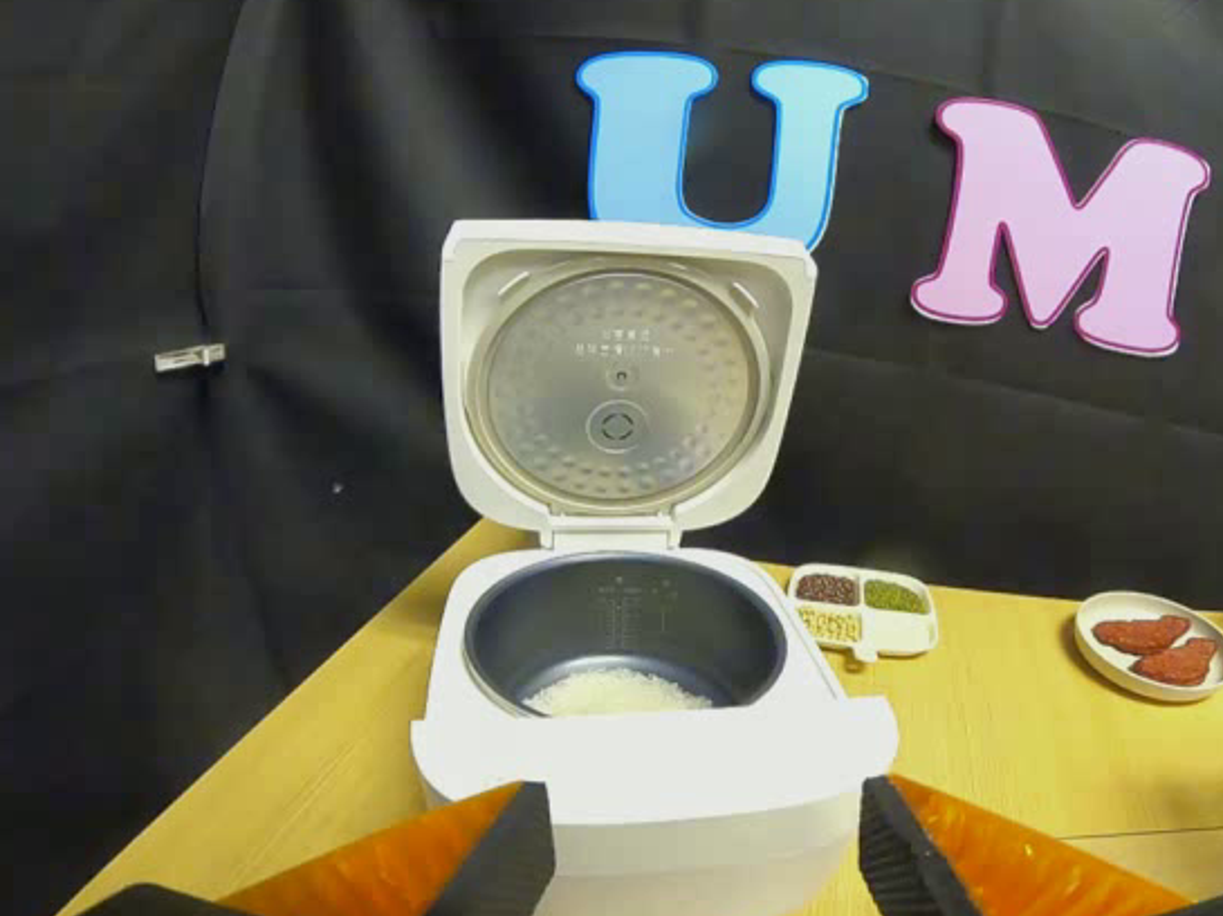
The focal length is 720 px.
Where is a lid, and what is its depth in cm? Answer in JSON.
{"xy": [620, 331], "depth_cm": 44.9}
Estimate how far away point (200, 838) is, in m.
0.333
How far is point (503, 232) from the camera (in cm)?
40.0
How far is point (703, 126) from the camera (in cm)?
72.1
